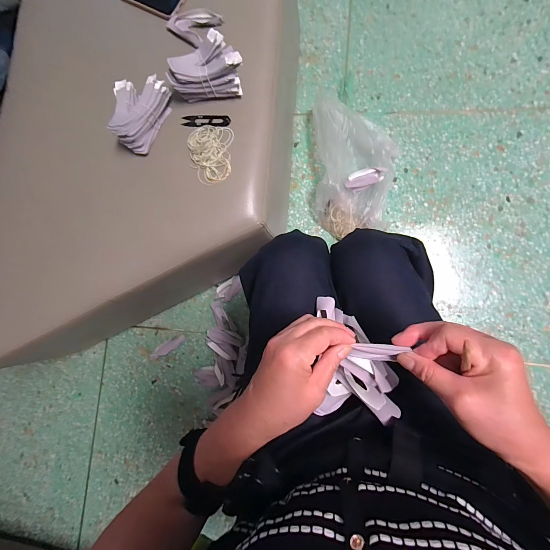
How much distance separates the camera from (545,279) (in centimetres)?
81.1

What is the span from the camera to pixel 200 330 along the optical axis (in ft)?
3.110

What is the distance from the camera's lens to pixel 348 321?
42.1cm

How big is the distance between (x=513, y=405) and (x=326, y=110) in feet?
2.713

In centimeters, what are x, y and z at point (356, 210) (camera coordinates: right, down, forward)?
(22.7, -18.2, 83.0)

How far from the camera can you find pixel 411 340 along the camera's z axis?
28.9 cm

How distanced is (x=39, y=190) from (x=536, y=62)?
1.440 meters

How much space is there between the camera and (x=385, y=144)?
2.706 feet

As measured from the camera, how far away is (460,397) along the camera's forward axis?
23.7 cm

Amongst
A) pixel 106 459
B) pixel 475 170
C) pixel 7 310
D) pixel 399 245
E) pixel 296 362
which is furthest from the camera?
pixel 106 459

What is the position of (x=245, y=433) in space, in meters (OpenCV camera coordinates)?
(-0.025, 0.139, 0.276)

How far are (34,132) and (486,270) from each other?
121.8 centimetres

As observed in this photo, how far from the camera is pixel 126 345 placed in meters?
0.970

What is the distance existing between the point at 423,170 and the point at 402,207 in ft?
0.427

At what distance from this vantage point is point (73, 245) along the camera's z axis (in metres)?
0.858

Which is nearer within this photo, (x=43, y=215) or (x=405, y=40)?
(x=43, y=215)

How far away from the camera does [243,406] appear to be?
0.934 feet

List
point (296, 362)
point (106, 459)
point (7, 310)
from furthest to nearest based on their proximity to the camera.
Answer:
1. point (106, 459)
2. point (7, 310)
3. point (296, 362)

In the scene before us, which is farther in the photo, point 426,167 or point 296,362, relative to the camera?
point 426,167

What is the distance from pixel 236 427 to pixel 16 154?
83.1 centimetres

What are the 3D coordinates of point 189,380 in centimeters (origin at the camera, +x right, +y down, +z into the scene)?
(-25.6, 31.5, 93.3)

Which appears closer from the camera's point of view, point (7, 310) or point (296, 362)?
point (296, 362)

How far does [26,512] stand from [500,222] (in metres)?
1.663
